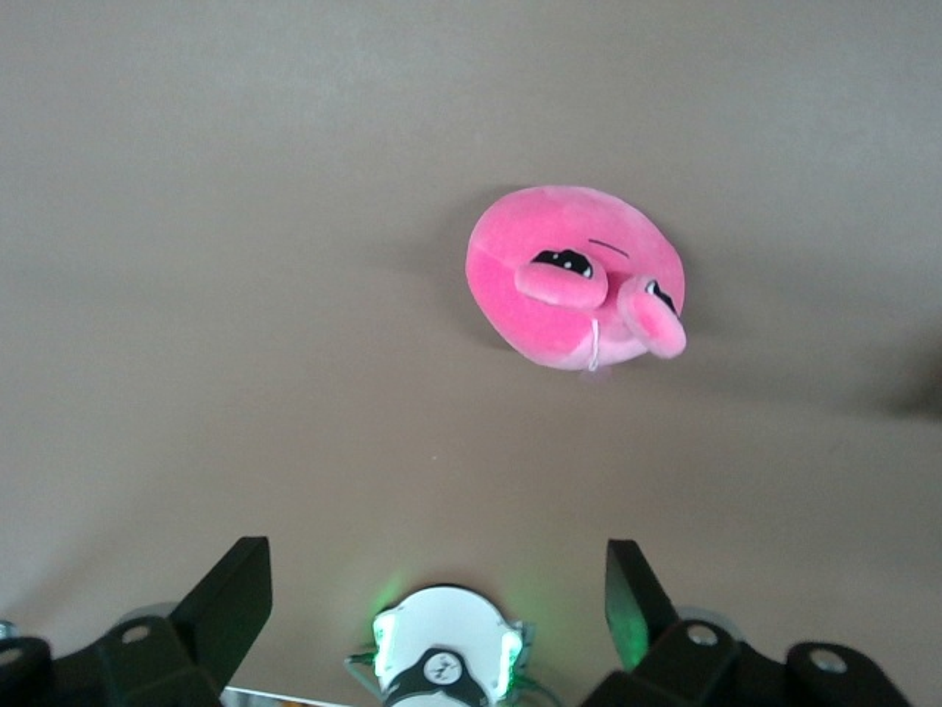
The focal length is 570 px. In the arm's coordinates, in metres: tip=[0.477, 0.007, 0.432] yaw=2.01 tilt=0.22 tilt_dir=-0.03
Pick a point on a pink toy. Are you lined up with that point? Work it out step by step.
Pink toy: at (574, 276)
Going straight down, the gripper lands at: (501, 325)
Error right in the picture ≈ 0.054 m
Error up in the picture ≈ 0.053 m
Picture right, in the arm's axes = (cos(yaw), sin(yaw)) = (cos(2.01), sin(2.01)) = (-0.425, 0.905)
Picture up, in the arm's axes = (-sin(yaw), cos(yaw)) = (-0.905, -0.425)
Move = error right × picture right + error up × picture up = 0.054 × (-0.425, 0.905) + 0.053 × (-0.905, -0.425) = (-0.071, 0.026) m
Target = tip + move = (0.477, 0.007) + (-0.071, 0.026) = (0.406, 0.033) m
Length of the move = √((-0.071)² + 0.026²) = 0.076 m
Lined up (within 0.02 m)? 0.076 ≥ 0.02, so no
